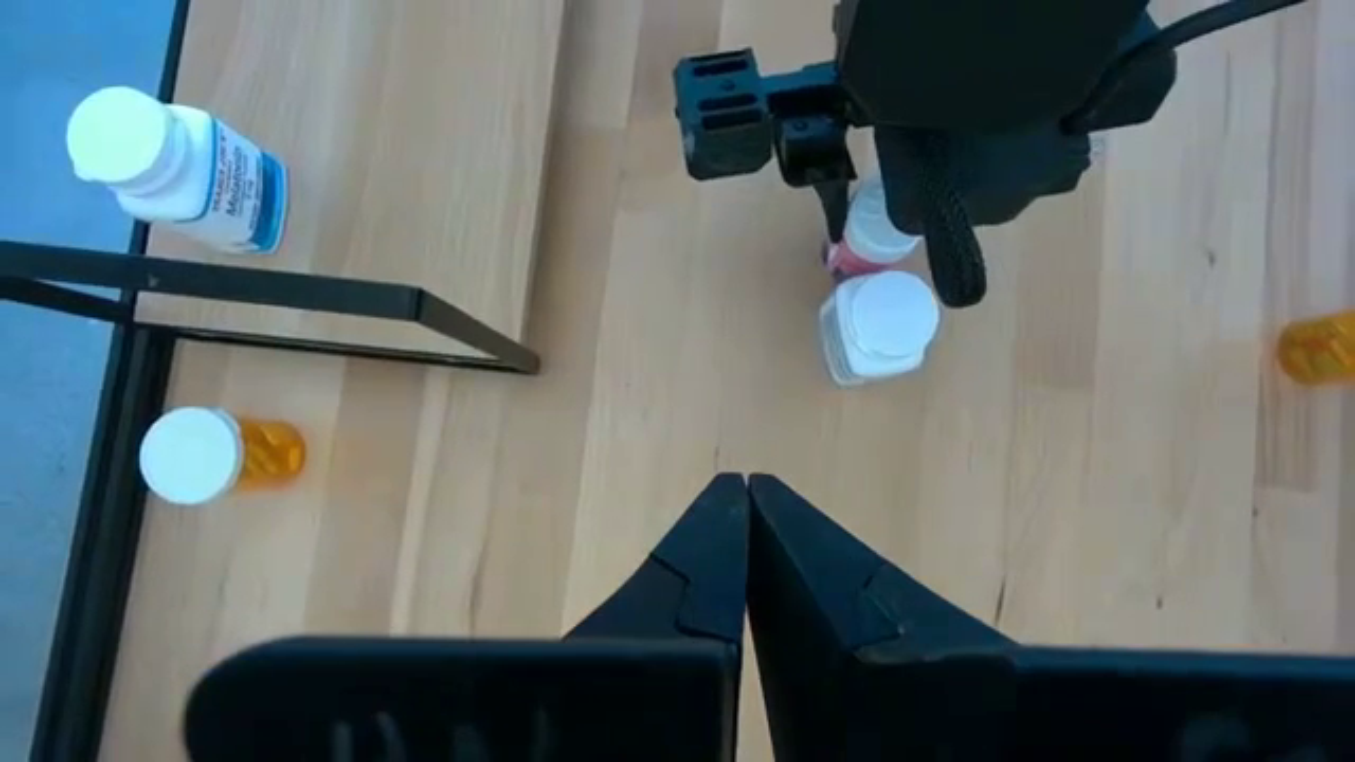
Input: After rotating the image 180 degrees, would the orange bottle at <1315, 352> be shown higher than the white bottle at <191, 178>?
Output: yes
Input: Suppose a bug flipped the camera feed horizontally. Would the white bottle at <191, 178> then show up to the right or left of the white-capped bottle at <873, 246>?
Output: right
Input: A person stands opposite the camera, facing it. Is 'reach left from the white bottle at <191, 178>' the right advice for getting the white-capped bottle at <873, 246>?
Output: yes
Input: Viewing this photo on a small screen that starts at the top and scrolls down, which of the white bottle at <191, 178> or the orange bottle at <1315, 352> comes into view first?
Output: the white bottle
